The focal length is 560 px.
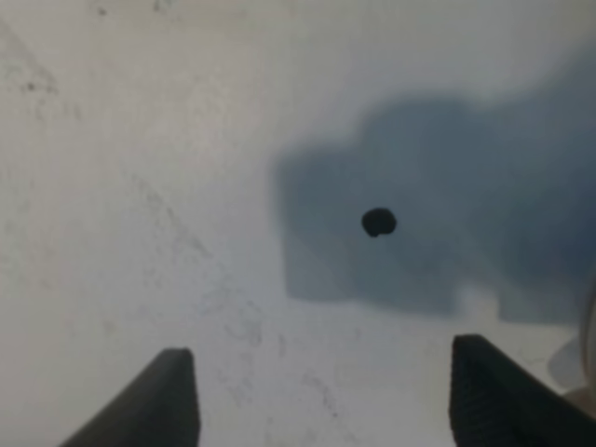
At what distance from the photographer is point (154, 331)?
173mm

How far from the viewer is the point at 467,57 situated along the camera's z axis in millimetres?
128

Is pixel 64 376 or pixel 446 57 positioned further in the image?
pixel 64 376

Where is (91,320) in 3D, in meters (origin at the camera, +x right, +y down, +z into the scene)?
(-0.064, 0.029, 0.177)

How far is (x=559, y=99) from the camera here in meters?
0.13

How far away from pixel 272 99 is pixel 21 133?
75 mm

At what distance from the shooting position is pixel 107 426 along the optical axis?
87 millimetres

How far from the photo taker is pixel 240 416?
0.17 m

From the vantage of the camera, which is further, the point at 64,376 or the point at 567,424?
the point at 64,376

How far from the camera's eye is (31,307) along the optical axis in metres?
0.18

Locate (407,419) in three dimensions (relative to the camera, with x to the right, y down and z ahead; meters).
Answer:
(0.032, 0.056, 0.163)

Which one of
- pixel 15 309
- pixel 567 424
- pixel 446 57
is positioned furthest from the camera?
pixel 15 309

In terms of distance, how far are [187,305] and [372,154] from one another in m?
0.07

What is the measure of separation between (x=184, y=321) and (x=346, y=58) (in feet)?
0.30

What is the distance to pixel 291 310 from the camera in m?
0.16

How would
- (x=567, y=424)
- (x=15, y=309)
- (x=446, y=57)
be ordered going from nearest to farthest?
(x=567, y=424) < (x=446, y=57) < (x=15, y=309)

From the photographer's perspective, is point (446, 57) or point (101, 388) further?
point (101, 388)

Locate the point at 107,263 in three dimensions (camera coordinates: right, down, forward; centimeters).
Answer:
(-5.6, 1.1, 16.9)

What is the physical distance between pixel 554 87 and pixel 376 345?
81 mm

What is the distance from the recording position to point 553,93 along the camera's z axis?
0.426 feet

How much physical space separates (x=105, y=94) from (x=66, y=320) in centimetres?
7.4

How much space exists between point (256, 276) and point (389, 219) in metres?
0.04

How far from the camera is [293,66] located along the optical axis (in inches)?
5.34
